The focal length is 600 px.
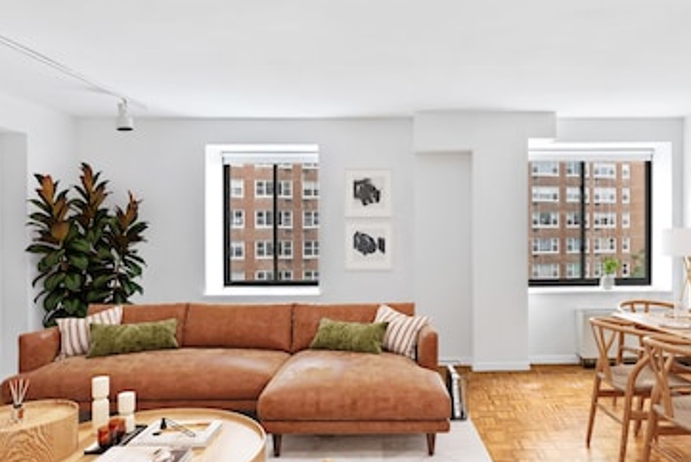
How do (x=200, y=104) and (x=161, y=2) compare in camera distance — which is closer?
(x=161, y=2)

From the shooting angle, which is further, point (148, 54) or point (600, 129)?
point (600, 129)

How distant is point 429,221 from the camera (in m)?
6.37

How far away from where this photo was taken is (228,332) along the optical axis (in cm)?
488

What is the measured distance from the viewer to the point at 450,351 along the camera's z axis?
21.1 feet

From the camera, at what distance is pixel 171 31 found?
391 cm

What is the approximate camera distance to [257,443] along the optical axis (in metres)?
2.99

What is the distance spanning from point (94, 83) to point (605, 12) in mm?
3964

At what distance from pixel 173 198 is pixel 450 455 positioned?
4.32m

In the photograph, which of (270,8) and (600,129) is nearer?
(270,8)

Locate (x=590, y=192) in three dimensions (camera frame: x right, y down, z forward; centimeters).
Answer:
(288, -45, 682)

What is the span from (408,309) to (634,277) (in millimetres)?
3427

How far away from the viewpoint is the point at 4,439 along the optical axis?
266 centimetres

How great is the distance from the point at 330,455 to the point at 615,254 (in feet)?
15.3

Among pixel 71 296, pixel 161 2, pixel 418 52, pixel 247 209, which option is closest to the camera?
pixel 161 2

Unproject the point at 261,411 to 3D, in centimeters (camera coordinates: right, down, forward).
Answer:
(-50, 108, 361)

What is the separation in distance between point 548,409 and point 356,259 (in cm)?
266

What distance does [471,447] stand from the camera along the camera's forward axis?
371cm

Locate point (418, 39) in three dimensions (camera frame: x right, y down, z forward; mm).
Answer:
(490, -1261, 3953)

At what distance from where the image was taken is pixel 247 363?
4.20 m

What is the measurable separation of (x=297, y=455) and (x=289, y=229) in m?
3.68

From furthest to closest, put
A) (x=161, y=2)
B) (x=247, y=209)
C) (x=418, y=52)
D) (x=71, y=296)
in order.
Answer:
(x=247, y=209), (x=71, y=296), (x=418, y=52), (x=161, y=2)

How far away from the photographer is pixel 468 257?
6.41 metres
